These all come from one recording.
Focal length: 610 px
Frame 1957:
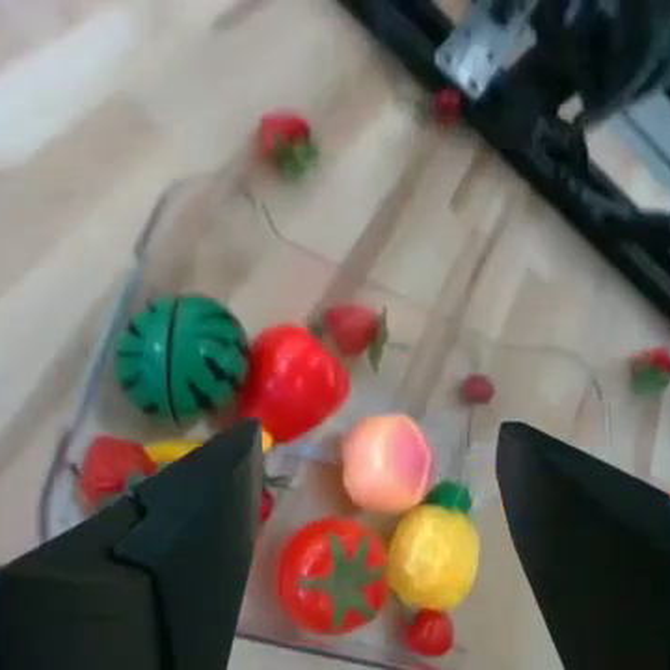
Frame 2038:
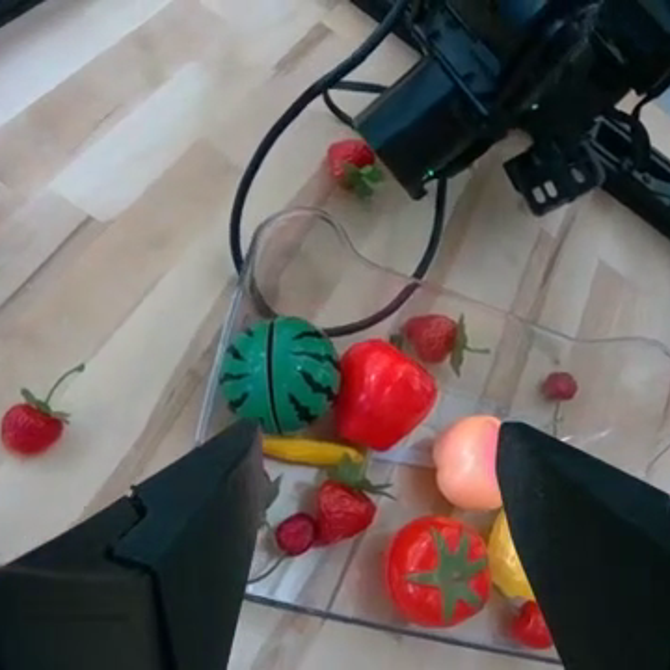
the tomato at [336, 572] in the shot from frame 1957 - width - 5 centimetres
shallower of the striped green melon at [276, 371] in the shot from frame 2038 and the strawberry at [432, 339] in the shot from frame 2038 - the striped green melon
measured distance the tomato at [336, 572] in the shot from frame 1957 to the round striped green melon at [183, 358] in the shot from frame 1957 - 12 centimetres
